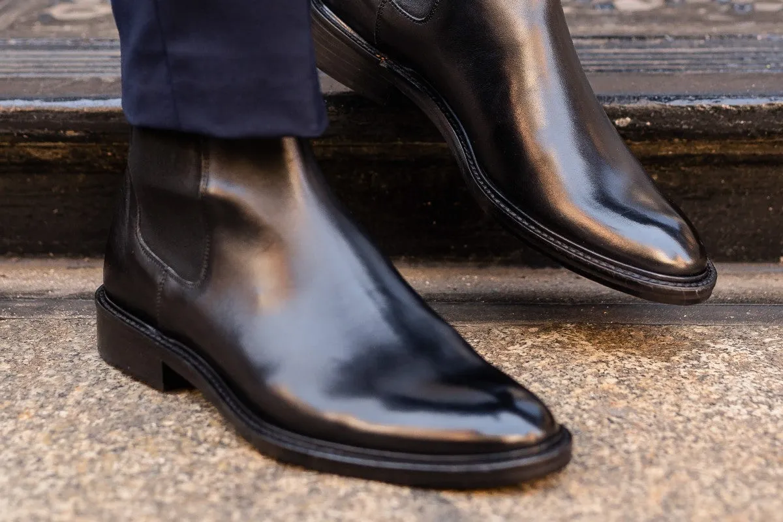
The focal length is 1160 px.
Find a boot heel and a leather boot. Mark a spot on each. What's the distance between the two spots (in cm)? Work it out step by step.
Boot heel: at (133, 350), depth ≈ 70.8 cm
Leather boot: at (300, 325), depth ≈ 62.9 cm
Gap in the image plane ≈ 11.0 cm
Depth gap = 70.8 - 62.9 = 7.9 cm
Distance = √(gap in the image plane² + depth gap²) = √(11.0² + 7.9²) = 13.5 cm
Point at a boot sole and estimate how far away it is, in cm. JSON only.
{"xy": [295, 447], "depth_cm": 61.1}
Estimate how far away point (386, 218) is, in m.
0.923
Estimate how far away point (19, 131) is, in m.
0.891
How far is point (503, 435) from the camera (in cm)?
57.5
